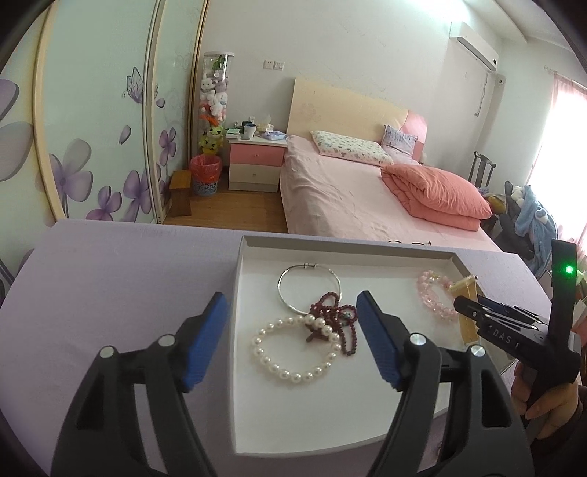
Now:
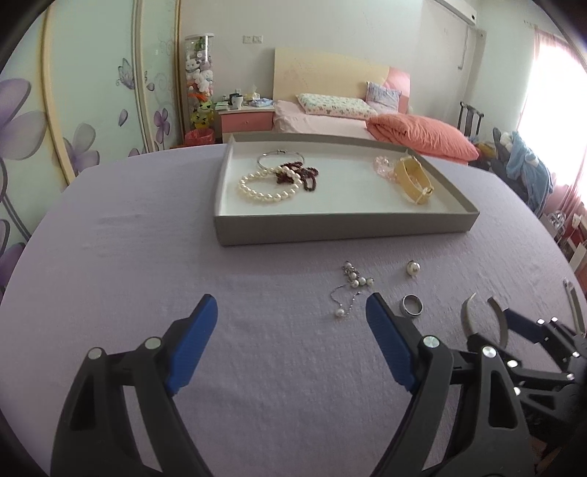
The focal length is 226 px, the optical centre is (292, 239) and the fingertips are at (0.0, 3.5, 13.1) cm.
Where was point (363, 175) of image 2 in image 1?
[407, 308]
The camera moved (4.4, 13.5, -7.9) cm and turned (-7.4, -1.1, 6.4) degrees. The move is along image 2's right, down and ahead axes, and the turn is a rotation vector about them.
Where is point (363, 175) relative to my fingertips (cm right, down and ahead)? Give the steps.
Match in image 1: (407, 308)
Lens distortion: too large to triangulate
Depth by eye ≈ 31.8 cm
Right of the camera ≈ 10.7 cm
Down from the camera ≈ -9.6 cm
Offset = (right, down, depth) − fingertips = (10.7, -9.6, 31.8) − (0.0, 3.5, 13.1) = (10.7, -13.1, 18.7) cm
Between the fingers? no
